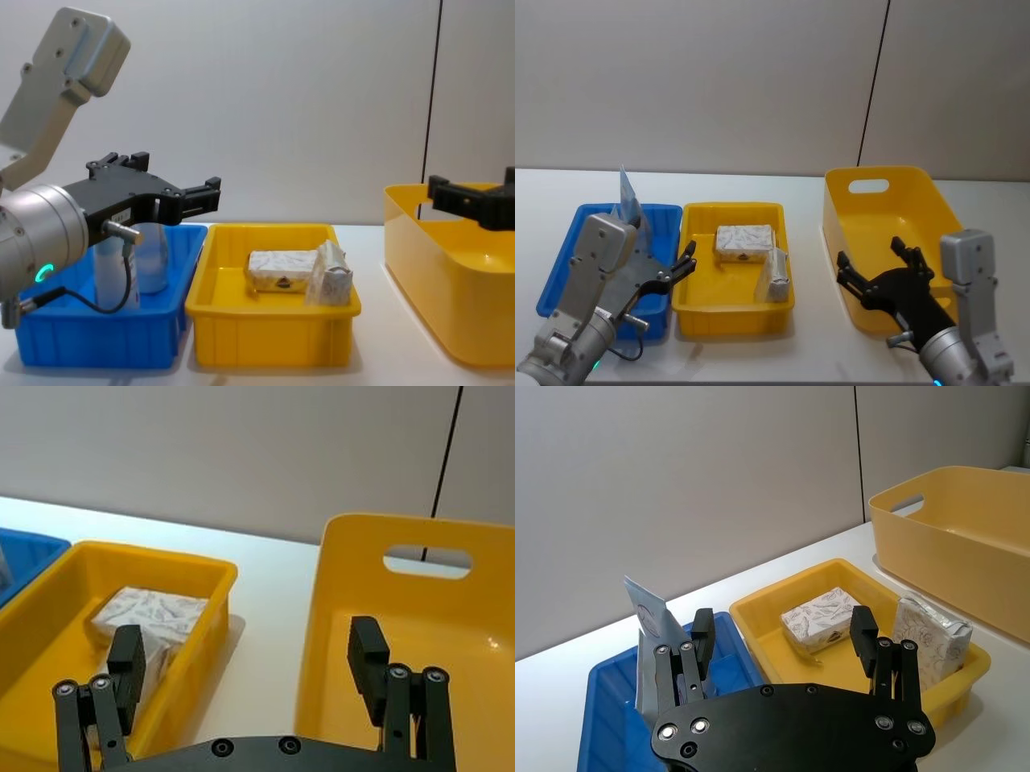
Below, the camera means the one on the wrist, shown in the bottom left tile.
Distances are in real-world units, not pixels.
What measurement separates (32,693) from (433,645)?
14.60 inches

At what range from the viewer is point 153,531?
650mm

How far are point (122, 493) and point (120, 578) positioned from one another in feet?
0.709

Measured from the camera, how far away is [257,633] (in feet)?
1.618

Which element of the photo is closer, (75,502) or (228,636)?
(228,636)

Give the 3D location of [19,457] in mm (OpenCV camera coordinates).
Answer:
(-347, -178, 681)

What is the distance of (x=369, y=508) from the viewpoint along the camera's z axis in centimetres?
57.8

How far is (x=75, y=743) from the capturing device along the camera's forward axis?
0.435 ft

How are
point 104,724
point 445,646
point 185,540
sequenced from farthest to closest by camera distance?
point 185,540 > point 445,646 > point 104,724

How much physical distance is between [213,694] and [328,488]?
0.285 metres

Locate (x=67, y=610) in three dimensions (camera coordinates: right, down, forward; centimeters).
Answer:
(-19.2, 3.2, 48.1)

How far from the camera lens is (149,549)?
482 mm

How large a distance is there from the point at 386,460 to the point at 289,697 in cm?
27.9

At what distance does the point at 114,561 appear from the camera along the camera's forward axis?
0.487m

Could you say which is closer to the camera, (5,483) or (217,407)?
(217,407)

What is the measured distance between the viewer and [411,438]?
511mm

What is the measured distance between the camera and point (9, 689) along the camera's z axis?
0.412 metres

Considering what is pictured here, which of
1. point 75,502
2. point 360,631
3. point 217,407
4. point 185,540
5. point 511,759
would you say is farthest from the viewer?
point 75,502

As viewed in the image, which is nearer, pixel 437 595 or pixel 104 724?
pixel 104 724

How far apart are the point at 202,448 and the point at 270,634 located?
252 millimetres

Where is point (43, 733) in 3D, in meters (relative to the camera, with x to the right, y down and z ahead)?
(-0.170, 0.123, 0.380)

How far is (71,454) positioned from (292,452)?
0.312m

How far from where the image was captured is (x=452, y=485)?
20.91 inches
